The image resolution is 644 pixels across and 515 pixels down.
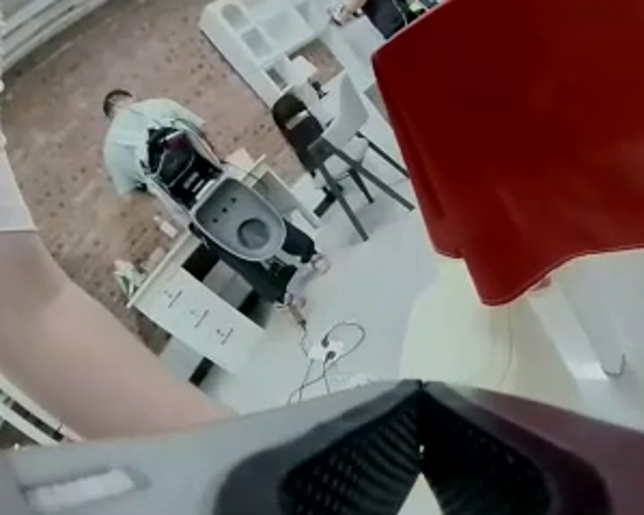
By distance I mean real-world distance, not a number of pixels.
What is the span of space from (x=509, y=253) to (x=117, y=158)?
5.961 ft

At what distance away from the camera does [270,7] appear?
2.447m

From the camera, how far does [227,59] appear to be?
2.510 meters

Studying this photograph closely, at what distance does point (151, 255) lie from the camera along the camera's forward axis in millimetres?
2307

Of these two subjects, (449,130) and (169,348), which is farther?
(169,348)

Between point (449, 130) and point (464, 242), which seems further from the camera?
point (464, 242)

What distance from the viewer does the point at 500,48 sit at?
0.629 ft

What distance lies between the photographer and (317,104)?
2.326 metres

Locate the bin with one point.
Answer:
[468, 313]

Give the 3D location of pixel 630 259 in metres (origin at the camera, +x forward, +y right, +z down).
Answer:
(0.635, 0.824, 0.027)

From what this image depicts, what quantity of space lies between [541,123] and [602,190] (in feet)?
0.281

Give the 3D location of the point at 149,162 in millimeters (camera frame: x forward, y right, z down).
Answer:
(1468, -809, -413)

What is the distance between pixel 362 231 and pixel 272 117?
1536 mm

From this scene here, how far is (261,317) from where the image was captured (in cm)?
230.9

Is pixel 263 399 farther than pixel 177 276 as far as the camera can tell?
No

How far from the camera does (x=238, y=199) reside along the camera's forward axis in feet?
5.551

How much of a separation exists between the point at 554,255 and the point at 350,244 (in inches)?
69.07

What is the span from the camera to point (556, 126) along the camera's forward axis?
203 mm
